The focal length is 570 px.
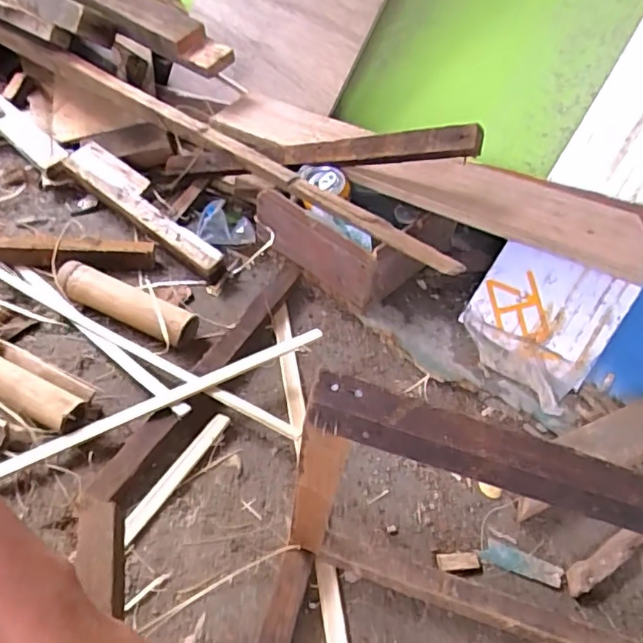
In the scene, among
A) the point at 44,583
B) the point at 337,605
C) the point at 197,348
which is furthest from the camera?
the point at 197,348

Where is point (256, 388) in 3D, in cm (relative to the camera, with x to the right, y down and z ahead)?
(-8.0, 8.2, 69.6)

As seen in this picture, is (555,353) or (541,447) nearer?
(541,447)

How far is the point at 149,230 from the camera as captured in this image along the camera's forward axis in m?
0.796

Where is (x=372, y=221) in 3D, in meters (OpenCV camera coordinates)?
(0.060, -0.117, 0.667)

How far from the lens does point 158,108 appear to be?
0.791 metres

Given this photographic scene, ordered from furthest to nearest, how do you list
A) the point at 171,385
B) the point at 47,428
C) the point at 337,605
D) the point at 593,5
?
the point at 593,5
the point at 171,385
the point at 47,428
the point at 337,605

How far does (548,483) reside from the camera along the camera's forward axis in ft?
1.014

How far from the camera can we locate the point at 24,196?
872 millimetres

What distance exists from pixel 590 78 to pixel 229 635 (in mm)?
836

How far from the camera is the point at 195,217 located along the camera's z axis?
0.868 m

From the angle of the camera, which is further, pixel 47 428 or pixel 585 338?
pixel 585 338

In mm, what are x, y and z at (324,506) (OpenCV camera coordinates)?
(2, 143, 441)

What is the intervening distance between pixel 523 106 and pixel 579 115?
7.9 cm

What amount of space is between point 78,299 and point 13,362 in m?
0.115

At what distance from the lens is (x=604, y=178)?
2.521 ft

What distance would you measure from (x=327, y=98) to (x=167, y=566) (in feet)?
2.327

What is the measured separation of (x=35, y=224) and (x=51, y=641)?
692 millimetres

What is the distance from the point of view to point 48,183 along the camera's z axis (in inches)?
34.45

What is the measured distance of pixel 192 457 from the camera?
1.998ft

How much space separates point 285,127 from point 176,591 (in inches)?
25.83

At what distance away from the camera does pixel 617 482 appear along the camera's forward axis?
1.009 feet

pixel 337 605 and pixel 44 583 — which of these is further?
pixel 337 605
